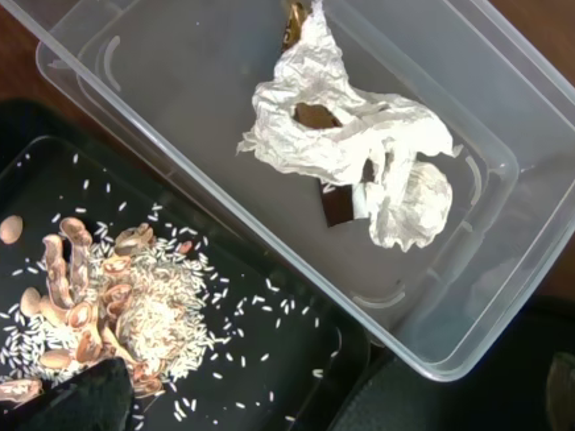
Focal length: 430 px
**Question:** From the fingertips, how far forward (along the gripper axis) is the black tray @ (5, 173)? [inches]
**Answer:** 7.4 inches.

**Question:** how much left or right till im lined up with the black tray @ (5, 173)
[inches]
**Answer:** Left 8.5 inches.

